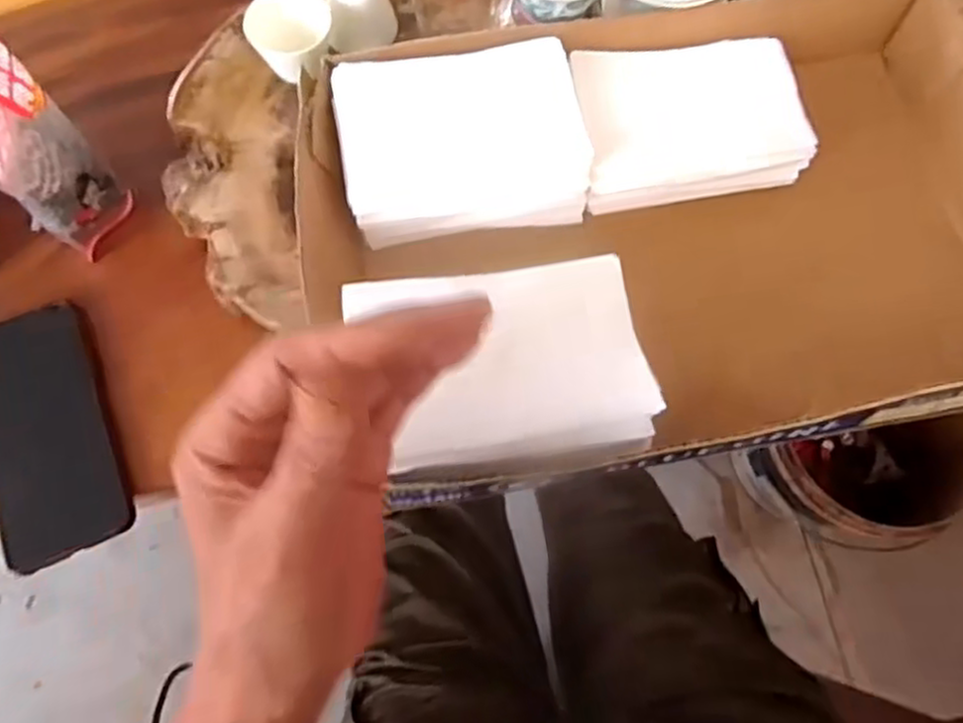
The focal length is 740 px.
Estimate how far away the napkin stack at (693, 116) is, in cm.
48.2
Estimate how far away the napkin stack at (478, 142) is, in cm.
46.9
